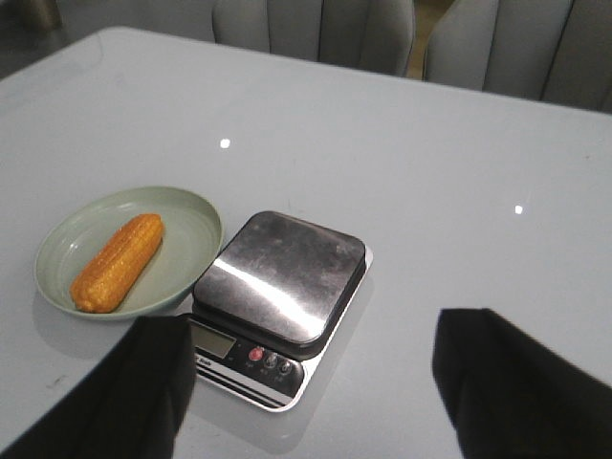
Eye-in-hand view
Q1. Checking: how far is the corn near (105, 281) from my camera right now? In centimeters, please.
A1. Roughly 45.2 cm.

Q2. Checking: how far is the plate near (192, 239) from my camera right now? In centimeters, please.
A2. Roughly 54.1 cm.

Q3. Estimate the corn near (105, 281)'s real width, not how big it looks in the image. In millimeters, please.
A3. Roughly 45 mm.

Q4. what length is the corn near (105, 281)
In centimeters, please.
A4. Roughly 12.7 cm.

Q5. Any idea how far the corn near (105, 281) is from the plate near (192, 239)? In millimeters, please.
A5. Roughly 114 mm.

